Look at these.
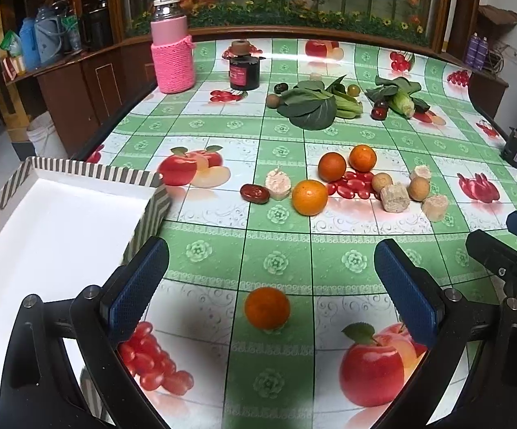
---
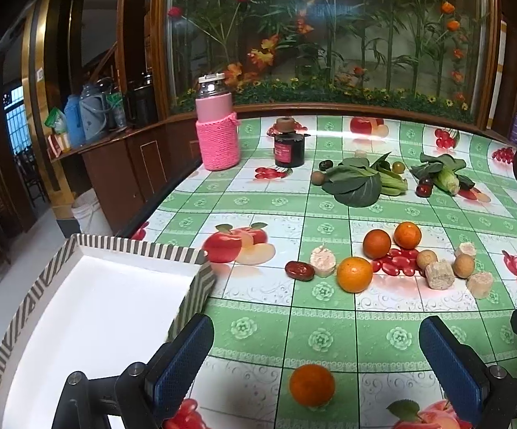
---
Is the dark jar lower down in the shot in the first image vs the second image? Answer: no
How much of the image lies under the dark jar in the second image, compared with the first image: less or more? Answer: less
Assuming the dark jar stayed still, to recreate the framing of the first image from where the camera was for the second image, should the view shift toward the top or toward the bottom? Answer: toward the bottom
